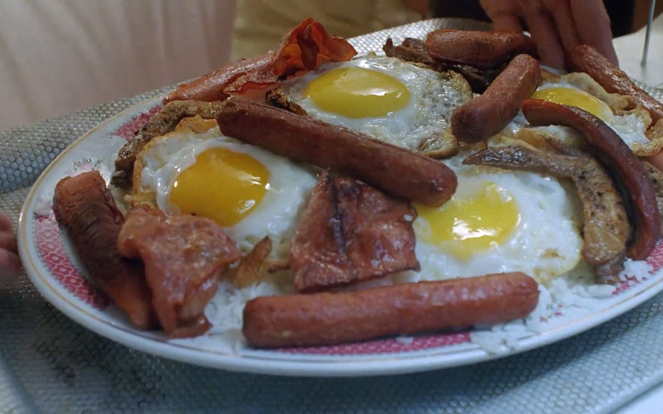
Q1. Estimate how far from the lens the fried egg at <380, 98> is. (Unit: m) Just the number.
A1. 0.440

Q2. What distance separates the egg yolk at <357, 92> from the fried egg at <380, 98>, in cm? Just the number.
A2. 1.2

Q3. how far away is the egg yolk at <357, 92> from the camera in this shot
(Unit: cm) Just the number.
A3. 44.2

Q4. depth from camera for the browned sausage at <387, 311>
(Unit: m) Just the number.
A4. 0.331

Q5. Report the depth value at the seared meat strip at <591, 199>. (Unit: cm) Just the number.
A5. 38.5

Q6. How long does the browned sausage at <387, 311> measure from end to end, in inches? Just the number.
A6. 4.6

